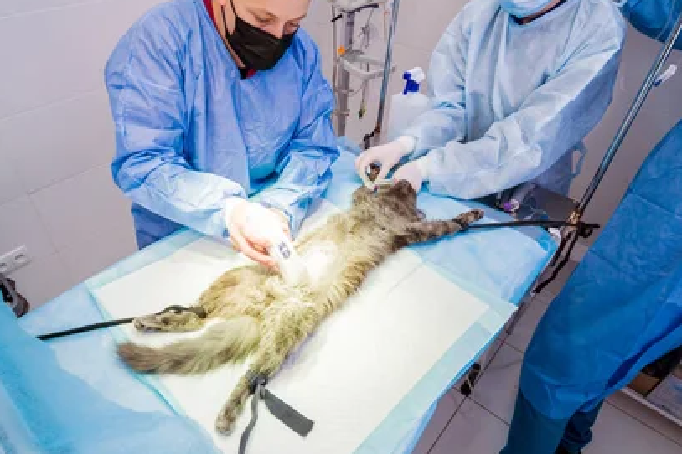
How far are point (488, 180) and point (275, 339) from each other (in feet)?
3.19

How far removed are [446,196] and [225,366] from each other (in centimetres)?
107

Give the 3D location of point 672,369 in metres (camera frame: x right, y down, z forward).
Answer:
(1.65, 0.71, 2.19)

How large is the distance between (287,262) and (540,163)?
0.95 metres

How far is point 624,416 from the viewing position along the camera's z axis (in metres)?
2.42

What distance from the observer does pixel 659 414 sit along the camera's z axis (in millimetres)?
2420

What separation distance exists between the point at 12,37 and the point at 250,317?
1715 millimetres

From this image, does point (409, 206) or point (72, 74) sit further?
point (72, 74)

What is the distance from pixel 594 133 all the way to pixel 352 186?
1826 mm

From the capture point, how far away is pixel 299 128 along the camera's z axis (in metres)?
1.74

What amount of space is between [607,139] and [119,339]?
112 inches

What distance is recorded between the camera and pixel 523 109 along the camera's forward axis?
152 centimetres

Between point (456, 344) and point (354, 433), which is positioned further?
point (456, 344)

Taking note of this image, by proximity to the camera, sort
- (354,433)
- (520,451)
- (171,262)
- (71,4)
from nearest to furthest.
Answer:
(354,433), (171,262), (520,451), (71,4)

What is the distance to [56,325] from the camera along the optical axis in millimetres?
1115

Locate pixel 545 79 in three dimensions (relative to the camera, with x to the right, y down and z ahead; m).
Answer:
(0.74, -0.54, 1.59)

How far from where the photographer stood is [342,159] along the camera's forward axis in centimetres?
195

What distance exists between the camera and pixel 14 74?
187 centimetres

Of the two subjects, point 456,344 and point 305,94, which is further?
point 305,94

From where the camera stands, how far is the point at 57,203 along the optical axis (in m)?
2.25

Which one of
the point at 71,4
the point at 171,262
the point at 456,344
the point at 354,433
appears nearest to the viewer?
the point at 354,433

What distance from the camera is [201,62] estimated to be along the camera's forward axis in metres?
1.37

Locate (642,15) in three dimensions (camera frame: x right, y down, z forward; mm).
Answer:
(1070, -751, 1567)
